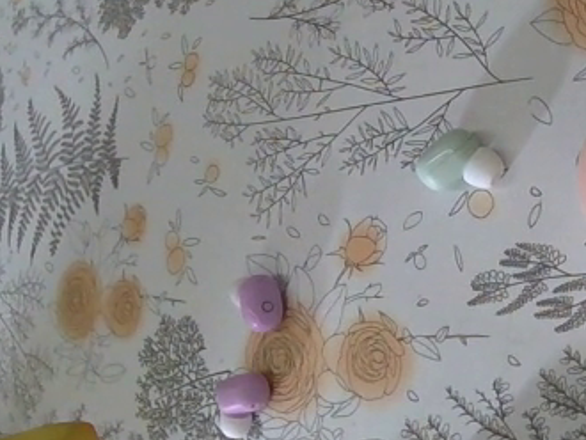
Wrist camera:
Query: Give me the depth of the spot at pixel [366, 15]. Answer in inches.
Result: 10.1
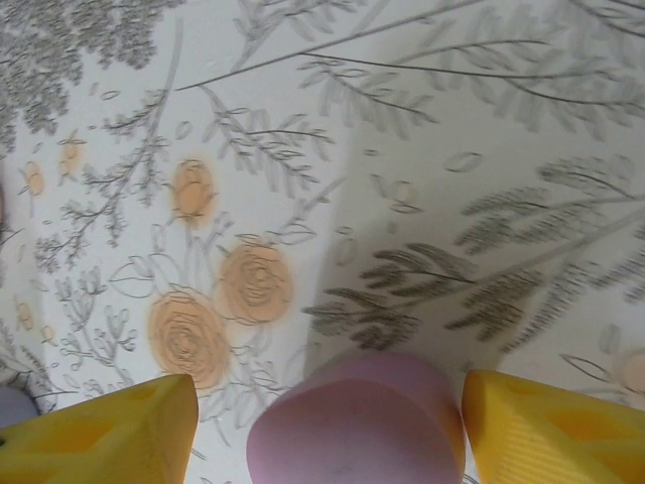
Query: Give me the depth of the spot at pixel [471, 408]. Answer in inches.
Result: 3.5
